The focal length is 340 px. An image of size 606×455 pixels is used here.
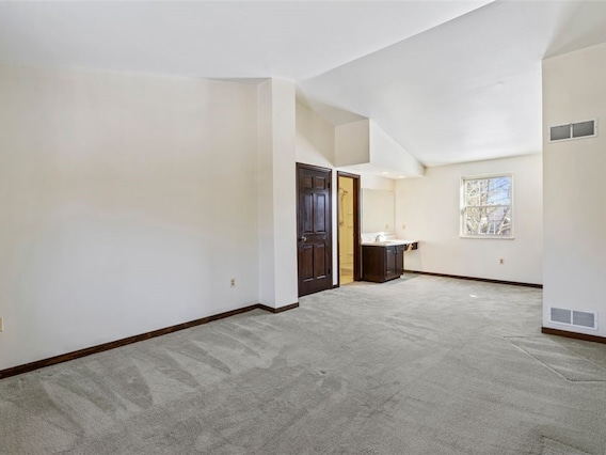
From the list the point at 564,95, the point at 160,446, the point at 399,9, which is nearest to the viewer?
the point at 160,446

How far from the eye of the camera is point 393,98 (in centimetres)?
454

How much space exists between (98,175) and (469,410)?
3.55 meters

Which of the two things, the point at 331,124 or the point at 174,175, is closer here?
the point at 174,175

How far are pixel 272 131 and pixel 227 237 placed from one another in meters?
1.45

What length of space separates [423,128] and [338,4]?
3.19 m

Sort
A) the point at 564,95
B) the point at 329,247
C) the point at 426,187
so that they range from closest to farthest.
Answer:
the point at 564,95, the point at 329,247, the point at 426,187

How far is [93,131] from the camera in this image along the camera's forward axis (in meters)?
3.18

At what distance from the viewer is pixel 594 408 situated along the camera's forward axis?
2068 millimetres

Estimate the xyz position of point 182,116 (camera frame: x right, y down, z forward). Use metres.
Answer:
(-1.33, -1.23, 3.82)

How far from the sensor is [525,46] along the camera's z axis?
3.17 m

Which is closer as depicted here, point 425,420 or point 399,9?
point 425,420

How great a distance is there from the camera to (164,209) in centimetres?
367

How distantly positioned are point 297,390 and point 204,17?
9.39 feet

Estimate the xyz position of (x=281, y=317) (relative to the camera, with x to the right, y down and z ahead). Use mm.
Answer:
(-261, 1100, 4138)

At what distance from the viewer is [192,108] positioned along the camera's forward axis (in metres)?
3.90

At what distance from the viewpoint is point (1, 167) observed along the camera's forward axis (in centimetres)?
273

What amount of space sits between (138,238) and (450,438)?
3.15 metres

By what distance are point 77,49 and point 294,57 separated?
6.23 ft

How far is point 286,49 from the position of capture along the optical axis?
3.31 m

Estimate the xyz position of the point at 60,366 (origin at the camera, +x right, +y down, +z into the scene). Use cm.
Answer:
(-203, 117, 293)

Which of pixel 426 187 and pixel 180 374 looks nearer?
pixel 180 374

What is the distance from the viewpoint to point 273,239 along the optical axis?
14.2ft
